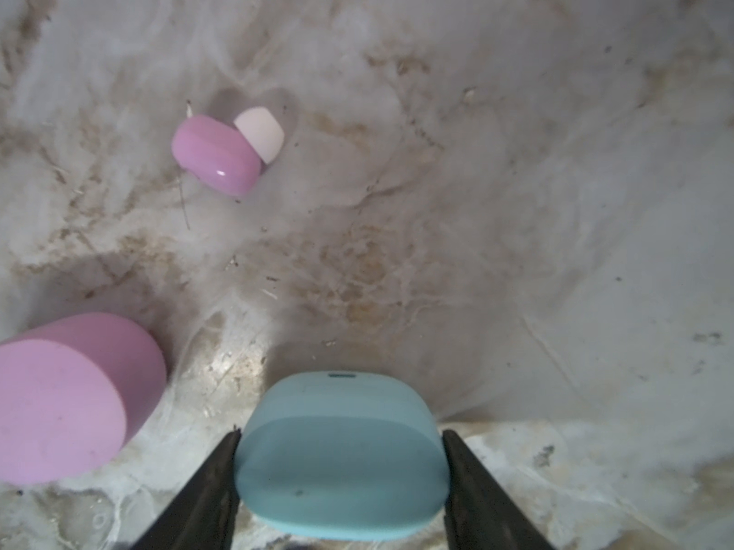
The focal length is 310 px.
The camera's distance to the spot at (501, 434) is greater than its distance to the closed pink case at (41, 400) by 0.035 meters.
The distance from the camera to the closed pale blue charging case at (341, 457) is 0.076 meters.
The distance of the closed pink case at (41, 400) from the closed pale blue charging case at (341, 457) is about 0.080 meters.
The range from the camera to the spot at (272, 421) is 0.079 meters.
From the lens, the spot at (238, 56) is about 0.077 meters away.
